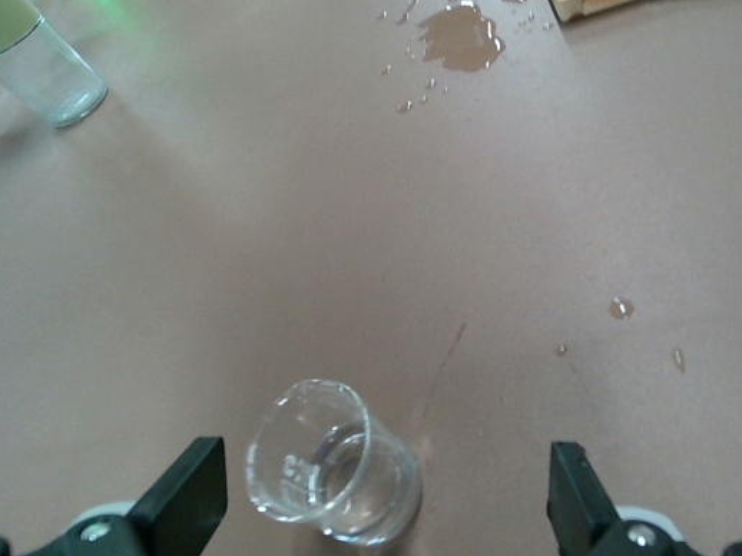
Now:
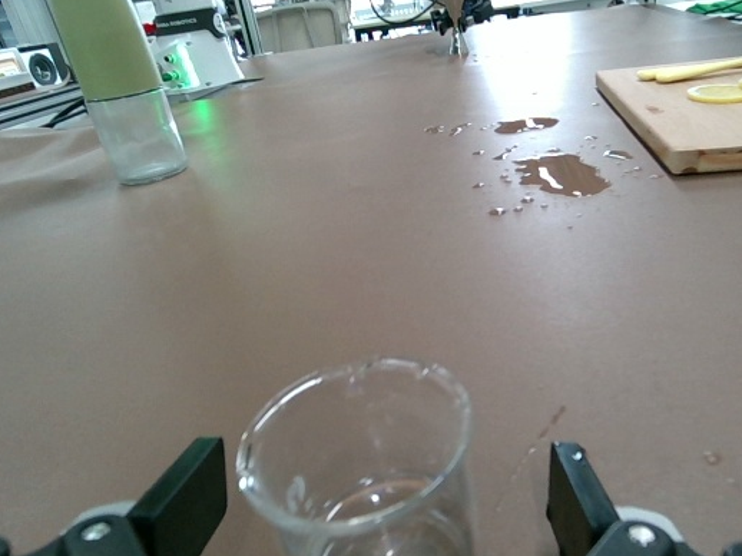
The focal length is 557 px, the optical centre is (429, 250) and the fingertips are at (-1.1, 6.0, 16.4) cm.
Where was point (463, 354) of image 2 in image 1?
[388, 286]
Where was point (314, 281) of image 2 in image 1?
[262, 226]
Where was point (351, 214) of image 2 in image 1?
[278, 132]
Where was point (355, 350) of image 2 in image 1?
[305, 299]
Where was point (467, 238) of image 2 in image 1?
[382, 149]
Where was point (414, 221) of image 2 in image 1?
[335, 133]
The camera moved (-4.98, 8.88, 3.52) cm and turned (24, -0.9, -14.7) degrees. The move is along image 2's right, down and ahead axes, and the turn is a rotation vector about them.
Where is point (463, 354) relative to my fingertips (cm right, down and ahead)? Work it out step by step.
In image 1: (388, 286)
Lens distortion: small
With the camera's turn undone = (388, 286) rotated by (-24, 0.9, 14.7) degrees = (351, 526)
Parallax in y = 526 - 354 = 172 px
Pixels from centre = 526 - 250 = 276 px
Depth = (focal length * move down - pixels from centre * move ahead) / parallax = (557 * 8.88 - 276 * 3.52) / 172 = (4946.16 - 971.52) / 172 = 3974.64 / 172 = 23.1 cm
Right of the camera = (x - centre x) * depth / focal length = (463 - 429) * 23.1 / 557 = 1.4 cm
Down from the camera = (y - centre y) * depth / focal length = (354 - 250) * 23.1 / 557 = 4.3 cm
Offset = (right, down, depth) - fingertips = (1.4, 4.3, 23.1) - (-1.1, 6.0, 16.4) = (2.5, -1.7, 6.7) cm
Is that point where the fingertips would close? no
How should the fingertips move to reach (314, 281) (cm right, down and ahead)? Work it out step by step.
In image 1: (262, 226)
Lens distortion: small
With the camera's turn undone = (262, 226) rotated by (-24, 0.9, 14.7) degrees = (243, 422)
Parallax in y = 422 - 281 = 141 px
Pixels from centre = 422 - 250 = 172 px
Depth = (focal length * move down - pixels from centre * move ahead) / parallax = (557 * 8.88 - 172 * 3.52) / 141 = (4946.16 - 605.44) / 141 = 4340.72 / 141 = 30.8 cm
Right of the camera = (x - centre x) * depth / focal length = (314 - 429) * 30.8 / 557 = -6.4 cm
Down from the camera = (y - centre y) * depth / focal length = (281 - 250) * 30.8 / 557 = 1.7 cm
Offset = (right, down, depth) - fingertips = (-6.4, 1.7, 30.8) - (-1.1, 6.0, 16.4) = (-5.3, -4.3, 14.4) cm
Is that point where the fingertips would close? no
